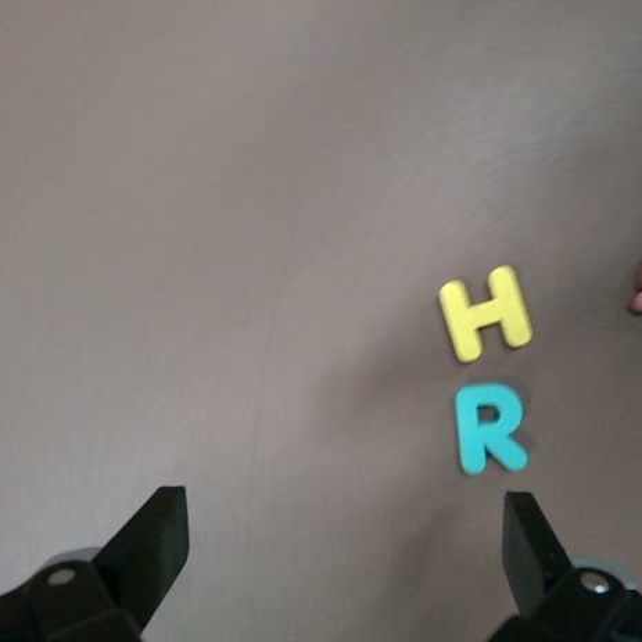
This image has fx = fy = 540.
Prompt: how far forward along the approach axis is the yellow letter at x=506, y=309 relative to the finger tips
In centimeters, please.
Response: Estimated 5.1 centimeters.

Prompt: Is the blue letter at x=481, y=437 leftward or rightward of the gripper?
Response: Right for the blue letter at x=481, y=437.

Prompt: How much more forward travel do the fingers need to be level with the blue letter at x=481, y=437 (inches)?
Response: Around 1.8 inches forward.

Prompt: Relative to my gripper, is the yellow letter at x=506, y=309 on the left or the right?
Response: For the yellow letter at x=506, y=309, it's right.

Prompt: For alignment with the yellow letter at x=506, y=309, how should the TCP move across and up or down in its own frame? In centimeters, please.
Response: It's 6.0 centimeters right and 6.0 centimeters up.

